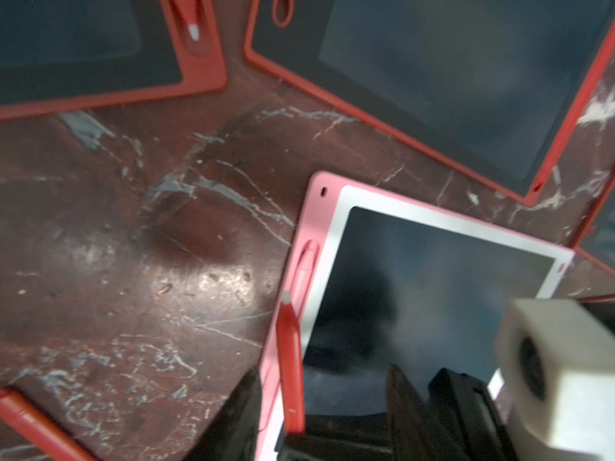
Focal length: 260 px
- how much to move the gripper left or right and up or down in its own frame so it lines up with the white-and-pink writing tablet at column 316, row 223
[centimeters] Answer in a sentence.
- It's 0.3 cm left and 3.2 cm up in the gripper's frame.
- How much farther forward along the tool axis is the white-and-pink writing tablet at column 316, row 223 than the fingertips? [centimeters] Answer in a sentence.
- Projected onto the approach axis, the distance from the fingertips to the white-and-pink writing tablet at column 316, row 223 comes to 5.5 cm.
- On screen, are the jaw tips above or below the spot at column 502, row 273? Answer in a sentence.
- The jaw tips appear below the spot at column 502, row 273 in the image.
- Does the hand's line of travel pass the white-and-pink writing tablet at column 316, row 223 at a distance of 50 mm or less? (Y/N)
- Y
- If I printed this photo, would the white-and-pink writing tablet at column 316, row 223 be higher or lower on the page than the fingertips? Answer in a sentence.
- In the photo, the white-and-pink writing tablet at column 316, row 223 appears higher than the fingertips.
